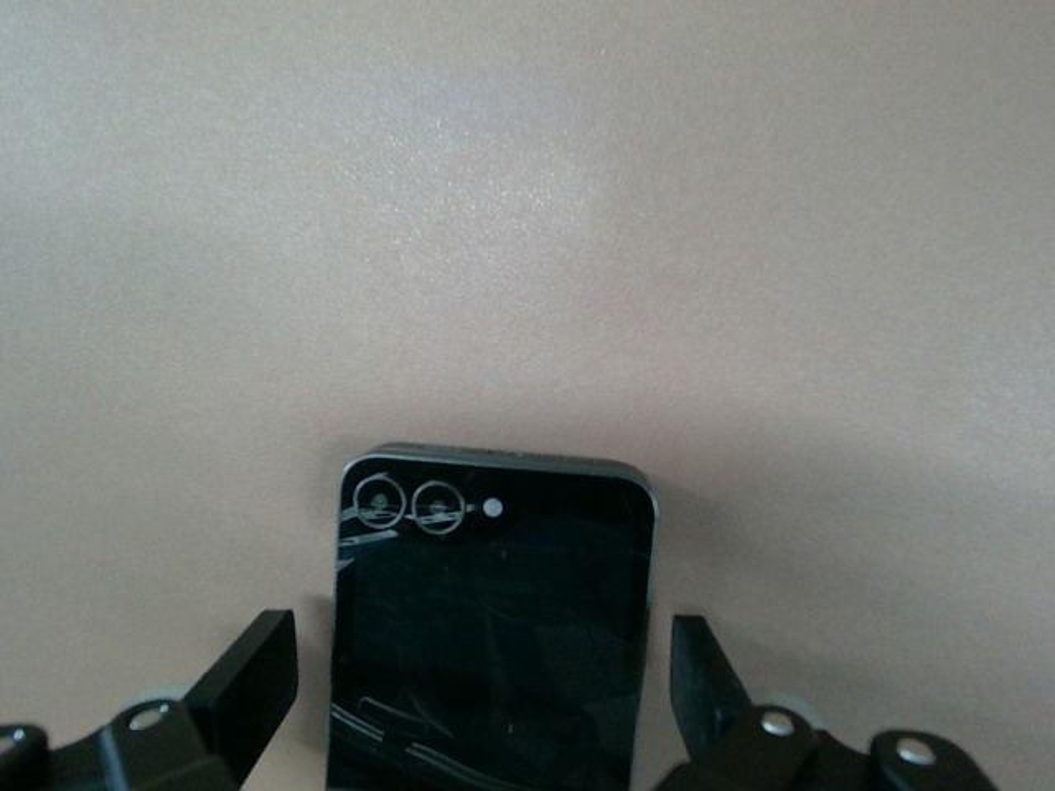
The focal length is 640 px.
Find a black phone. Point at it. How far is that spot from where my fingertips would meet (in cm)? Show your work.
Where the fingertips would meet: pixel (489, 630), depth ≈ 16.4 cm
Black phone: pixel (492, 592), depth ≈ 14.4 cm
Ahead = object depth − fingertip depth = 14.4 − 16.4 = -2.0 cm
Right of the fingertips ≈ 0.2 cm
Down from the fingertips ≈ -1.6 cm
Straight-line distance = √(ahead² + right² + down²) = √((-2.0)² + 0.2² + (-1.6)²) = 2.6 cm
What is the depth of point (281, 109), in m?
0.154
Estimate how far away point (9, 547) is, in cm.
16.7
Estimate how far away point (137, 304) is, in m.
0.160
